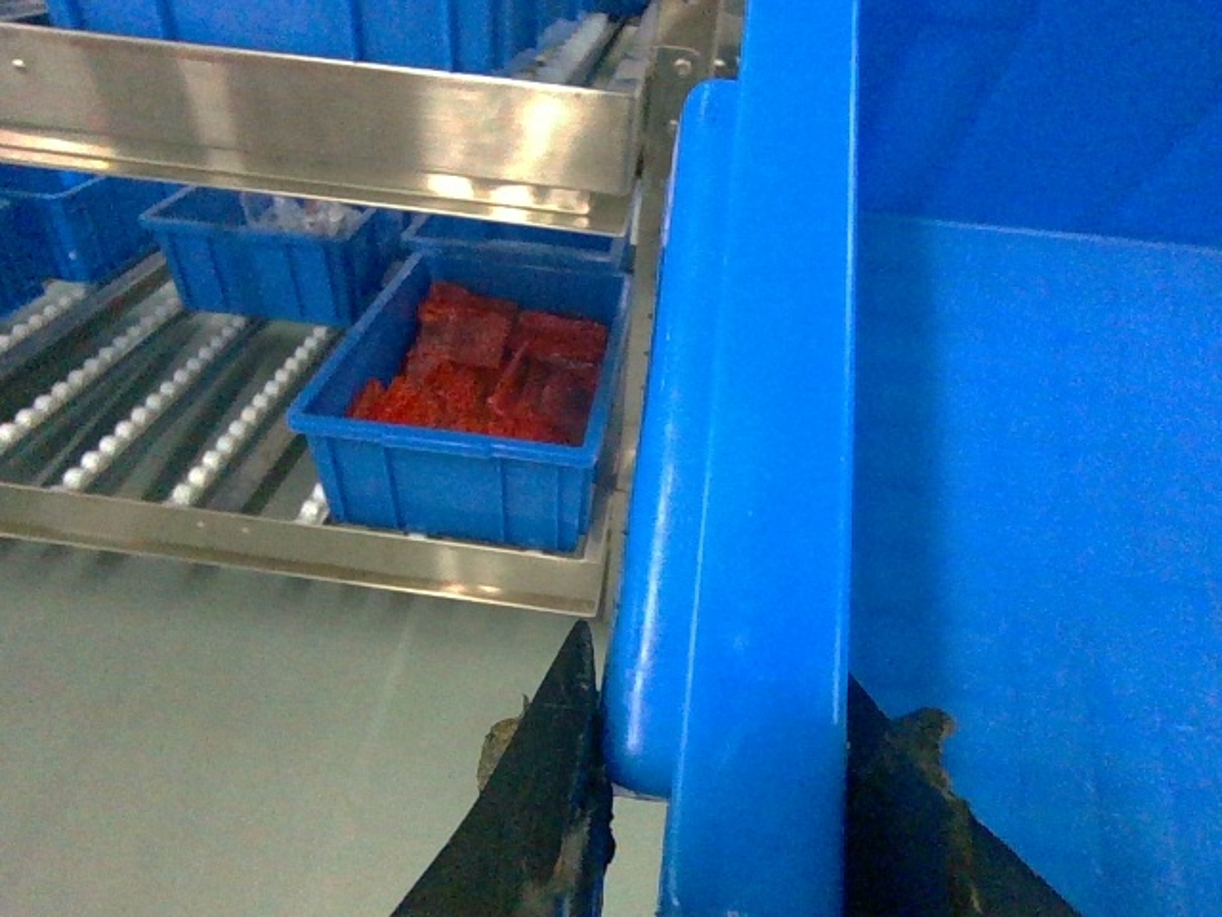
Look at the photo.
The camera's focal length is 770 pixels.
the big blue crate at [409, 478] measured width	356 mm
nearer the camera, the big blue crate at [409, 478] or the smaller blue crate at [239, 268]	the big blue crate
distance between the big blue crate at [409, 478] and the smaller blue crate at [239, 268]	589 mm
